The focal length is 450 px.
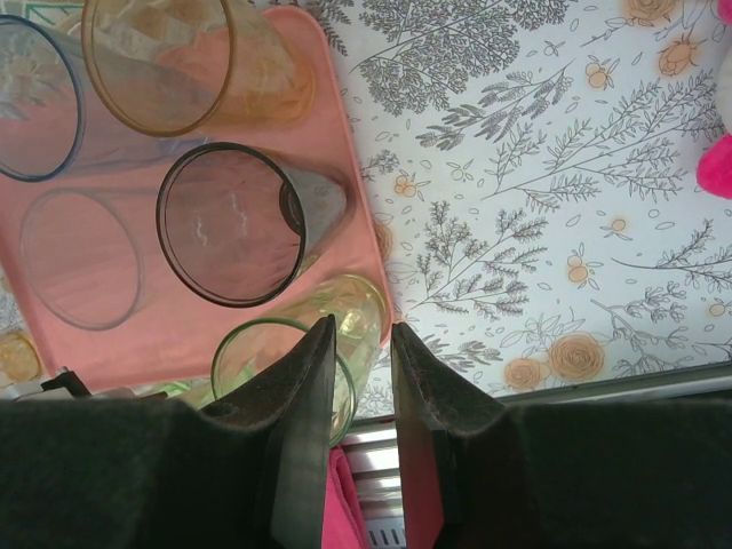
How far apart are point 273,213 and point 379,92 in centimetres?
11.8

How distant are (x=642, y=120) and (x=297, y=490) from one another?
319 mm

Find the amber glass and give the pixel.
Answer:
[189,58]

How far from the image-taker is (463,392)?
87mm

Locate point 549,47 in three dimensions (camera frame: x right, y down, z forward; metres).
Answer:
(0.119, -0.148, 0.293)

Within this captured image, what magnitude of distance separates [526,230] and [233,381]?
0.224 meters

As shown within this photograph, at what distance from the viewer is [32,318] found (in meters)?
0.457

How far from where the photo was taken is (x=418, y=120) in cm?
32.5

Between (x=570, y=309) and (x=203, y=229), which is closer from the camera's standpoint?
(x=203, y=229)

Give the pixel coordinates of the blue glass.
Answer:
[29,96]

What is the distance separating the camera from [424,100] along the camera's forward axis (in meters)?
0.320

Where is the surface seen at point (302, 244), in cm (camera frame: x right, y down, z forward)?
(-3.1, -1.4, 21.6)

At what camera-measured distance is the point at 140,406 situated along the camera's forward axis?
0.036 meters

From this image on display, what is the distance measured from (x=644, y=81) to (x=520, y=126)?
0.078m

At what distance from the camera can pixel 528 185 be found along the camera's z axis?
0.317m

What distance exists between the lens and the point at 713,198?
11.49 inches

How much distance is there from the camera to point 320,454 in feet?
0.352

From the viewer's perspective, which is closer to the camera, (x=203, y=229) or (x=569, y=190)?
(x=203, y=229)

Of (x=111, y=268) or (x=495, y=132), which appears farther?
(x=111, y=268)
